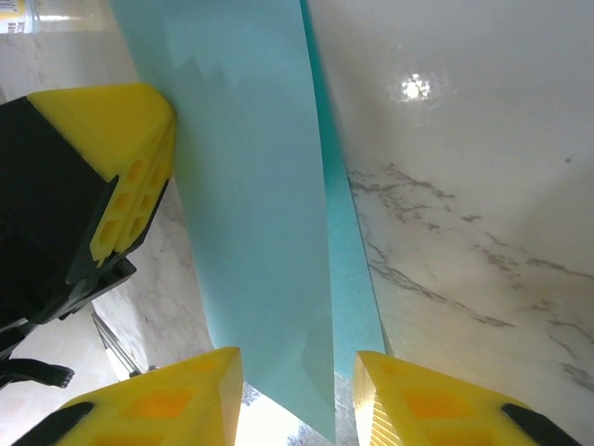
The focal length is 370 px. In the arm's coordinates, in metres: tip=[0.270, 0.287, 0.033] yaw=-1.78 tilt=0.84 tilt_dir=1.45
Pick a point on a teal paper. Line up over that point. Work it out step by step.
Teal paper: pixel (227, 60)
Spot straight below the gripper: (354, 327)
Error right in the picture ≈ -0.050 m
Error up in the picture ≈ 0.068 m
Picture right, in the arm's axes = (cos(yaw), sin(yaw)) = (cos(-1.78), sin(-1.78)) = (-0.208, -0.978)
Picture up, in the arm's axes = (-sin(yaw), cos(yaw)) = (0.978, -0.208)
Move = error right × picture right + error up × picture up = -0.050 × (-0.208, -0.978) + 0.068 × (0.978, -0.208) = (0.077, 0.035) m
Goal = tip + move = (0.270, 0.287) + (0.077, 0.035) = (0.347, 0.322) m
Length of the move = √(0.077² + 0.035²) = 0.085 m
Already lined up (within 0.02 m)? 0.085 ≥ 0.02, so no
